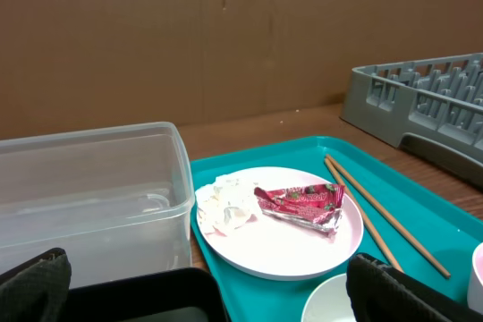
Query: To grab the red wrapper seen at (308, 206) from the side while staying clear of the small cup seen at (482, 280), approach from its right or left side, camera's view? Format: JSON
Result: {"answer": "left"}
Query: With scissors working up from the picture's bottom, which of the red wrapper seen at (308, 206) or the small cup seen at (482, 280) do they reach first? Format: JSON
Result: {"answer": "the small cup"}
Query: To shift the view from the red wrapper seen at (308, 206) toward the small cup seen at (482, 280), should the camera pan left or right? Format: JSON
Result: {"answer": "right"}
Query: Sweeping your gaze down the frame from its upper edge, which would you notice first, the red wrapper seen at (308, 206) or the small cup seen at (482, 280)? Format: JSON
Result: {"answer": "the red wrapper"}
